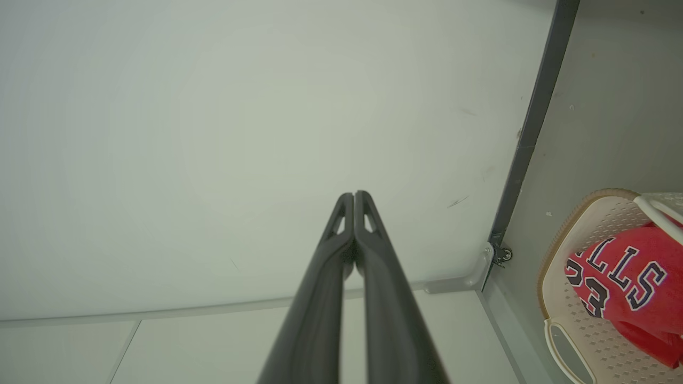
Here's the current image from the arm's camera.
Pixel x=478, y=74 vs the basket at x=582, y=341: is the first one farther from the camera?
yes
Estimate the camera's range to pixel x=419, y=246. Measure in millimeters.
Pixel x=419, y=246 sits about 806 mm away.
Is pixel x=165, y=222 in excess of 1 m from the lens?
no
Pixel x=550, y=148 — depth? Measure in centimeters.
58.4 cm from the camera.
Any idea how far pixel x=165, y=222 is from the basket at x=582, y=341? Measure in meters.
Just about 0.895 m.
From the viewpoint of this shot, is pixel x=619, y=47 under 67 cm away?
yes
